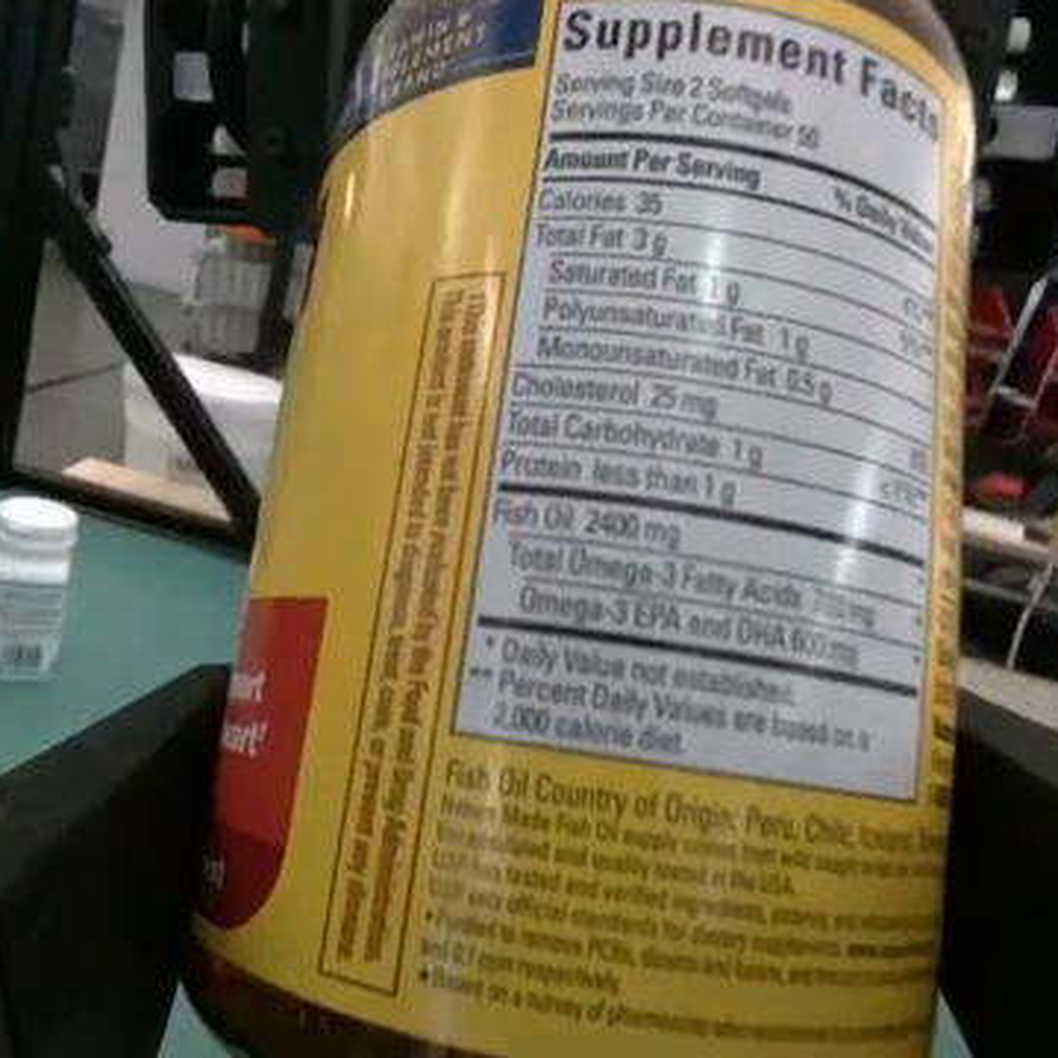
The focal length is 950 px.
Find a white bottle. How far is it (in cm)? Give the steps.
Position in the image: (36, 524)
Opposite edges: (15, 681), (38, 497)
Size in the image = sqrt((38 - 15)^2 + (681 - 497)^2) = 185 px
Real size ≈ 9.2 cm
Distance from the camera = focal length * real size / size in the image = 950 * 9.2 / 185 = 47.2 cm
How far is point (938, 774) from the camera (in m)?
0.074
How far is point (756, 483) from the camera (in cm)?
7.0
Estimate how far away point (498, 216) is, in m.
0.077
